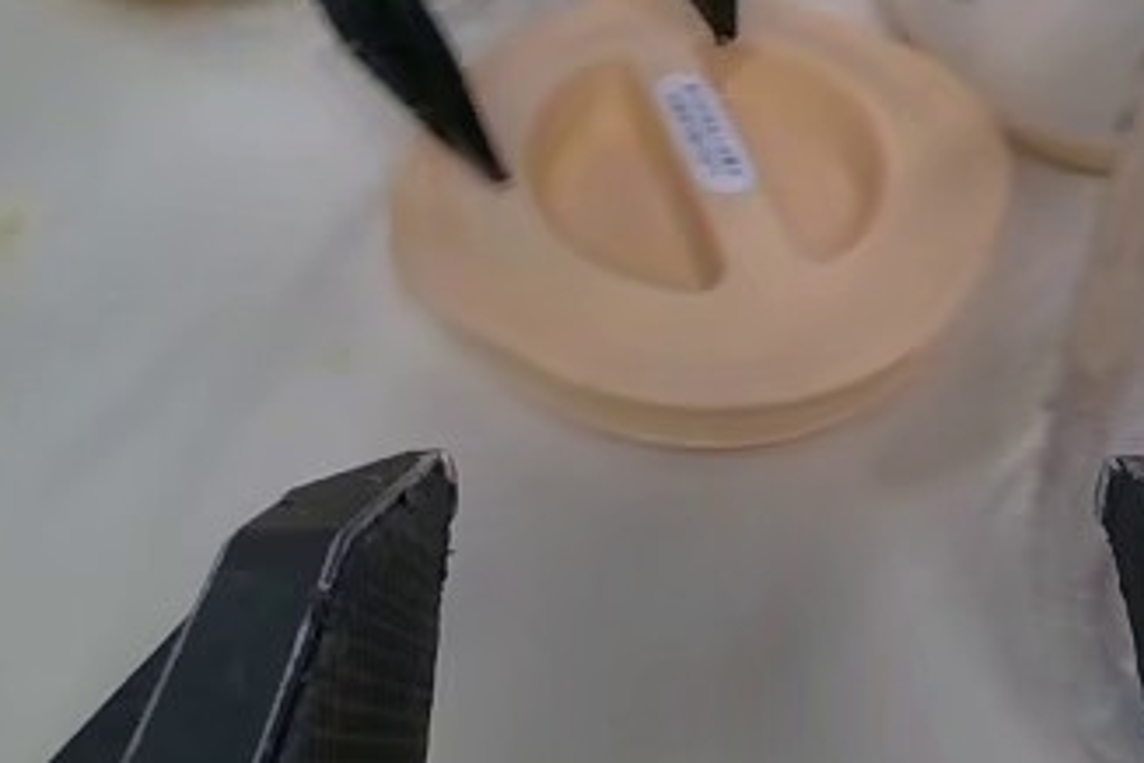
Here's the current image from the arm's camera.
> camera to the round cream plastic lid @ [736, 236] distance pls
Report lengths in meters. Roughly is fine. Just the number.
0.29
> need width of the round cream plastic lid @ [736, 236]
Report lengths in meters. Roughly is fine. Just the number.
0.12
